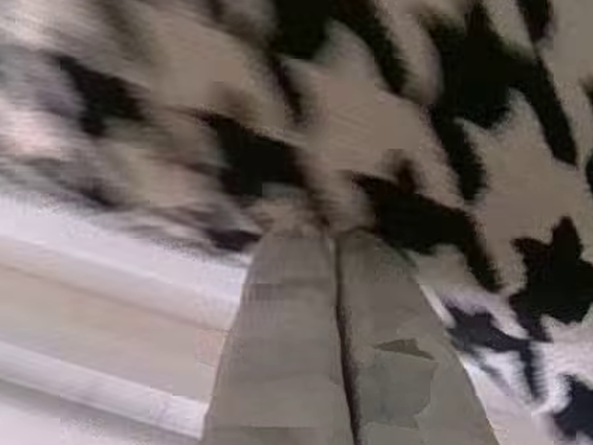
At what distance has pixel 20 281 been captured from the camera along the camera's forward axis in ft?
0.797

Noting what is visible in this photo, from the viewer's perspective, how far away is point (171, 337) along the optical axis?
241mm

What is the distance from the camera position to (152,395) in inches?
9.34

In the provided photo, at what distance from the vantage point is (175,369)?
0.784 feet

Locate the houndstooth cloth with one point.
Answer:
(492,72)

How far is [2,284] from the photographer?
0.796 feet
